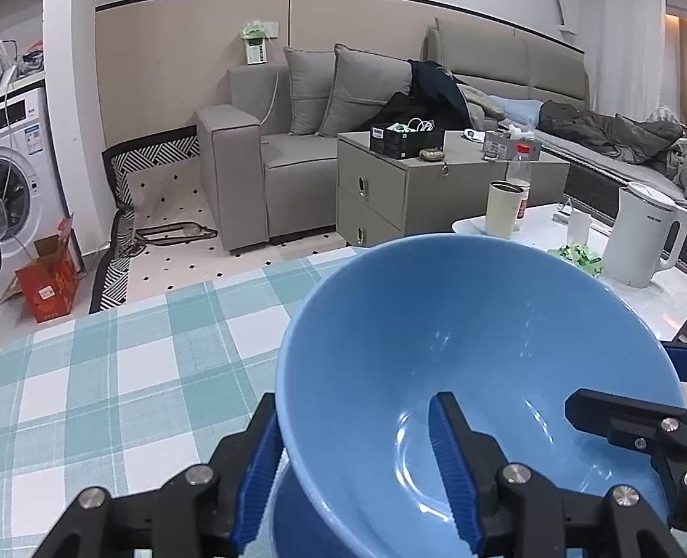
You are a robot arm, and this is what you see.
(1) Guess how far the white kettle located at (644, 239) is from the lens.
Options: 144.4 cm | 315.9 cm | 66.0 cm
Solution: 66.0 cm
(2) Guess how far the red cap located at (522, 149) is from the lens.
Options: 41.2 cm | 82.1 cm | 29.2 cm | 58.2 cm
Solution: 82.1 cm
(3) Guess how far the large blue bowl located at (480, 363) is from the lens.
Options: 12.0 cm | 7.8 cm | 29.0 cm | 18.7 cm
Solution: 18.7 cm
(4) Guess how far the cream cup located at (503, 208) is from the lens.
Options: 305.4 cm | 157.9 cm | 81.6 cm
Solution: 81.6 cm
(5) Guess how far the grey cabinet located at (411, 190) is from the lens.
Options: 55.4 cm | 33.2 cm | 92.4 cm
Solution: 92.4 cm
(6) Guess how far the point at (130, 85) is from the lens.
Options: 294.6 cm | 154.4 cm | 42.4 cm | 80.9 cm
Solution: 154.4 cm
